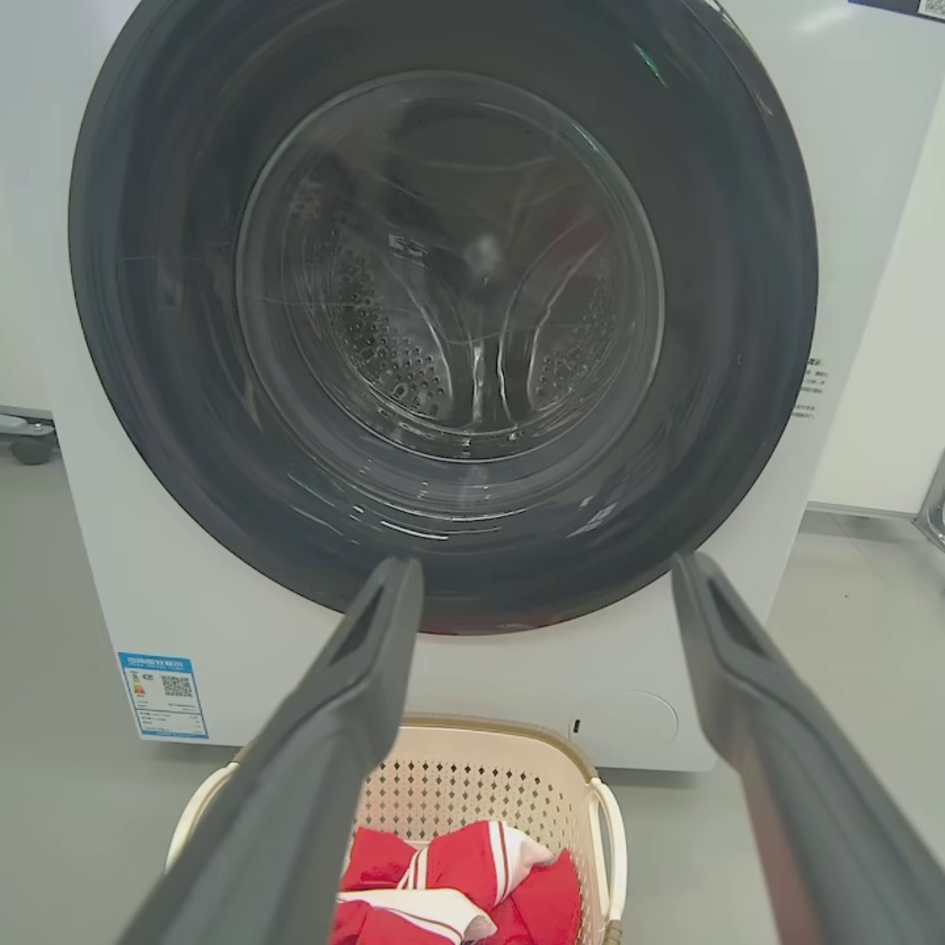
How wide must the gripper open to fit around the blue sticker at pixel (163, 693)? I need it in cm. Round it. 6
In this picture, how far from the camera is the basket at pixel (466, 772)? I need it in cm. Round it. 52
